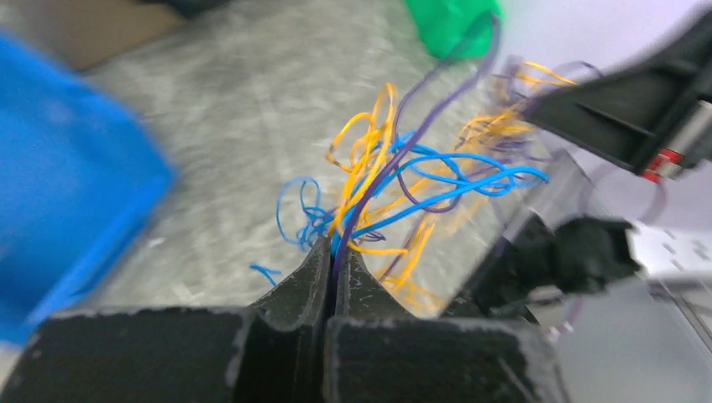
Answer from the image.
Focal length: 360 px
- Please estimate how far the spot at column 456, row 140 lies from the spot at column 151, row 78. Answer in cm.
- About 40.6 cm.
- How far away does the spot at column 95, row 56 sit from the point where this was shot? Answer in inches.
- Roughly 13.0 in.
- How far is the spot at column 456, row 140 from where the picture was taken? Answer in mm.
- Its depth is about 548 mm.
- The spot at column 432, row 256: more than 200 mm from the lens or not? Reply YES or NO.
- YES
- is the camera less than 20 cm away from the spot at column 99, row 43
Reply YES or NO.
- NO
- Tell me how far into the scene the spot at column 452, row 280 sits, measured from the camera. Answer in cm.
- Estimated at 46.5 cm.
